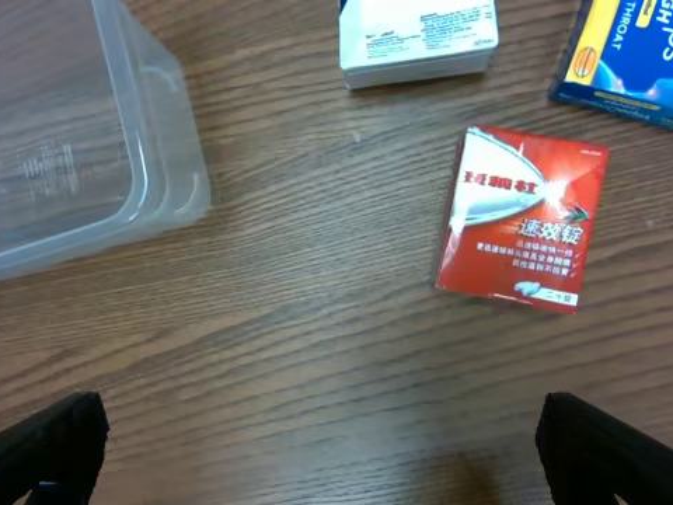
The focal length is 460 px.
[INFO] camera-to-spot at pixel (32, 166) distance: 305 millimeters.
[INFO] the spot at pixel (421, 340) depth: 274 millimeters.
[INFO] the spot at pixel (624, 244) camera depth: 260 millimeters.
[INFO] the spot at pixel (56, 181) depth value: 303 millimeters.
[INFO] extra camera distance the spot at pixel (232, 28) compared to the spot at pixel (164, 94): 42 millimeters.
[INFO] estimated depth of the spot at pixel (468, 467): 272 millimeters.
